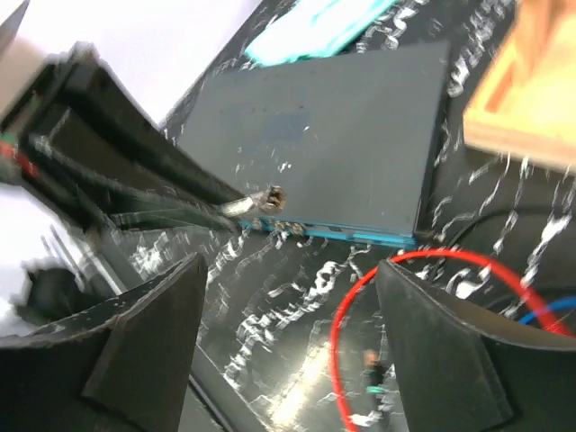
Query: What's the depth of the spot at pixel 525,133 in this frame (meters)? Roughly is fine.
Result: About 0.37 meters
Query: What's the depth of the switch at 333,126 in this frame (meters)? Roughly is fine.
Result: About 0.49 meters
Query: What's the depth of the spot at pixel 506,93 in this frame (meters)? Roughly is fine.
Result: About 0.44 meters
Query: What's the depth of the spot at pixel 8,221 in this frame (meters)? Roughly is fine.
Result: About 0.71 meters
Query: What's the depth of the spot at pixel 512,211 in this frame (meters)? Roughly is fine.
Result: About 0.39 meters
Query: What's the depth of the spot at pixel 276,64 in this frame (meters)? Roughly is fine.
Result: About 0.62 meters
